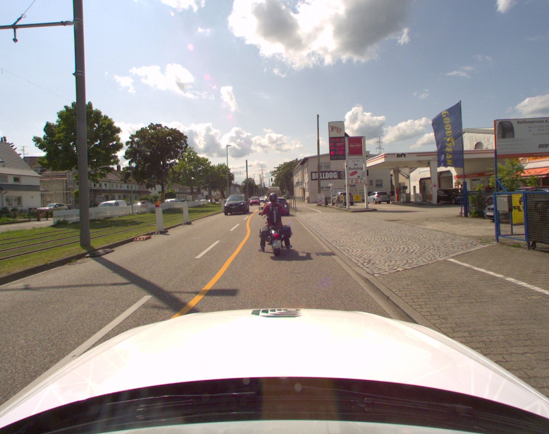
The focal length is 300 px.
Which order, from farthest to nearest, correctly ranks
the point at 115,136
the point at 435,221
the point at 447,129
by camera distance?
the point at 115,136, the point at 447,129, the point at 435,221

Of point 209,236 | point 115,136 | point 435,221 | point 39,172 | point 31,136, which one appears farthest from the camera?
point 39,172

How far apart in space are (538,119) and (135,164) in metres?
43.8

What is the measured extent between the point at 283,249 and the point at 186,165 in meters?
55.1

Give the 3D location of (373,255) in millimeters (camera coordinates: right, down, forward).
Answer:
(2370, 905, 7370)

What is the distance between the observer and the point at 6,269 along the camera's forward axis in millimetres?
6809

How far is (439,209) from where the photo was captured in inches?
877

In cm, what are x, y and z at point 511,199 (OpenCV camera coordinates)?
(579, -44, 738)

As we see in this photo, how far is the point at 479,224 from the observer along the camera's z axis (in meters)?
12.2

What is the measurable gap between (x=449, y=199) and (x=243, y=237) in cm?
2471

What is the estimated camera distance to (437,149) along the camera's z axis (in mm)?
16396

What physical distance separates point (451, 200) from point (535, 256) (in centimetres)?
2513

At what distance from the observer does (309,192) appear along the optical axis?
49.3 metres

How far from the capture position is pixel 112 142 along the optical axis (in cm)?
2544

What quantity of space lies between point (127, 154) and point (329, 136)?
1099 inches

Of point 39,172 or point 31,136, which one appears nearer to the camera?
point 31,136

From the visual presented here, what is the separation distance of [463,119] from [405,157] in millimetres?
12409

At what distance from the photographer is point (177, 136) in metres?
43.2

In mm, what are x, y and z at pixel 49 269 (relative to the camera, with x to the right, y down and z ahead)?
(-5585, 1258, 7485)

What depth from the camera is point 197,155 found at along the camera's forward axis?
57.7 m

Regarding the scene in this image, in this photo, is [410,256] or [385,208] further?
[385,208]

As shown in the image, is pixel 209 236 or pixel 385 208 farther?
pixel 385 208

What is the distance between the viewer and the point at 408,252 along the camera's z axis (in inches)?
289
